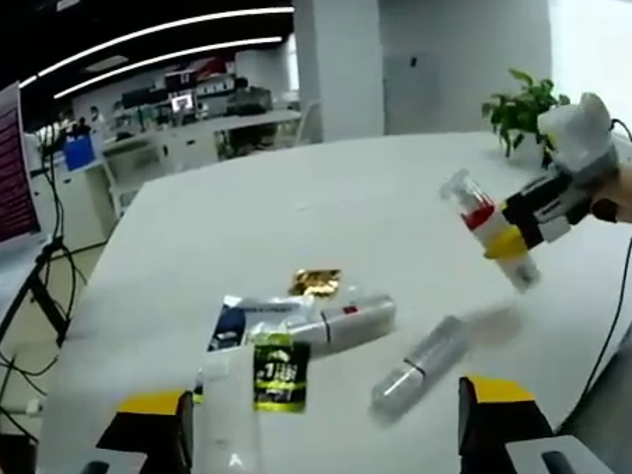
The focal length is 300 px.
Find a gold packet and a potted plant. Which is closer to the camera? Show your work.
Gold packet: pixel (310, 282), depth: about 40.9 cm
Potted plant: pixel (513, 114), depth: about 79.9 cm
Depths: 40.9 < 79.9
Closer to the camera: gold packet
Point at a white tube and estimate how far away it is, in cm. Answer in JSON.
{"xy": [233, 436], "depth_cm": 20.2}
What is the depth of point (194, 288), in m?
0.42
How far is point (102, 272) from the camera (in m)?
0.47
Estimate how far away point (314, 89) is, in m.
2.69
